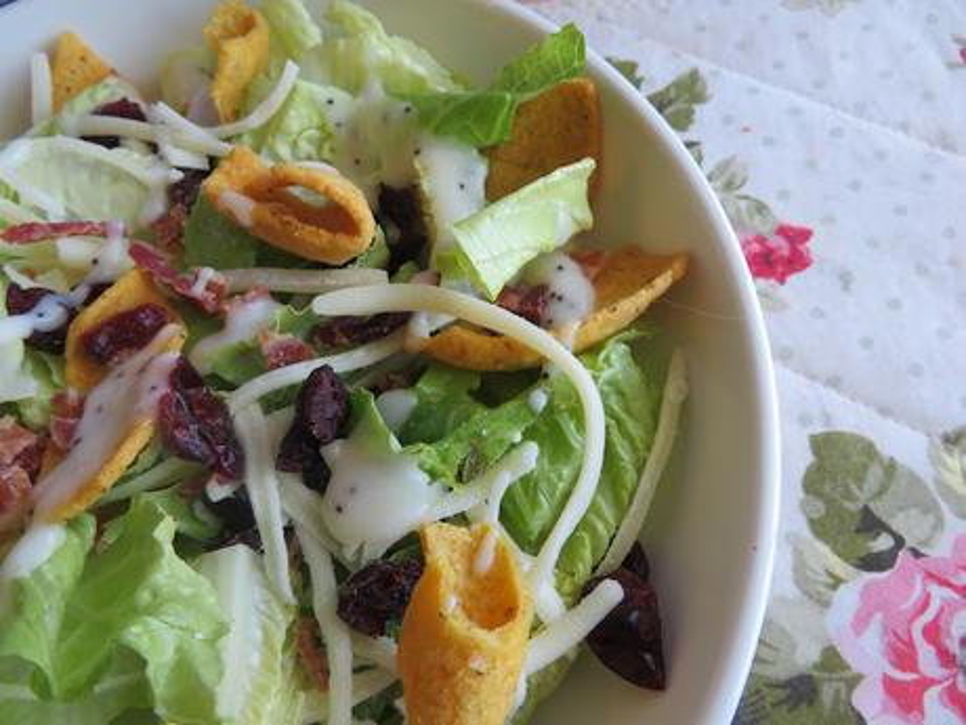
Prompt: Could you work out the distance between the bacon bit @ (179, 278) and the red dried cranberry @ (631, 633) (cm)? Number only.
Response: 7.8

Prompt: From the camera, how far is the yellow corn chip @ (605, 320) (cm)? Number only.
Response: 22.5

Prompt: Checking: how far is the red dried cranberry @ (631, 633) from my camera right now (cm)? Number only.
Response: 20.7

